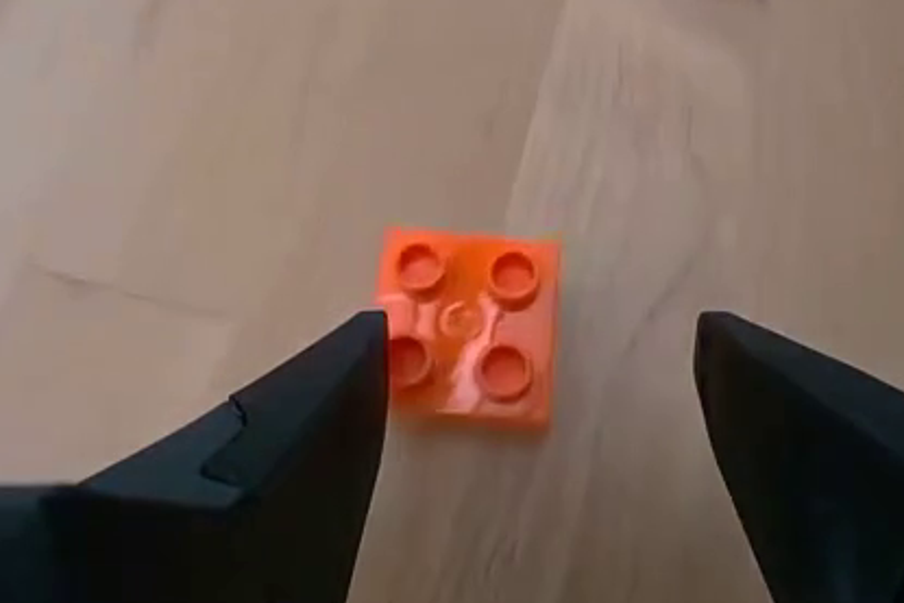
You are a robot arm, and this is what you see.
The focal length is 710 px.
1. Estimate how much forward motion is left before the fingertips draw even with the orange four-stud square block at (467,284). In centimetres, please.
1.6 centimeters
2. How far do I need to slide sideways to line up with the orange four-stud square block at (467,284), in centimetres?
left 1.2 centimeters
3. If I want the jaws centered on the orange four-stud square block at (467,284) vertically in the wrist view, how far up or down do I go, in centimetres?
up 0.5 centimeters
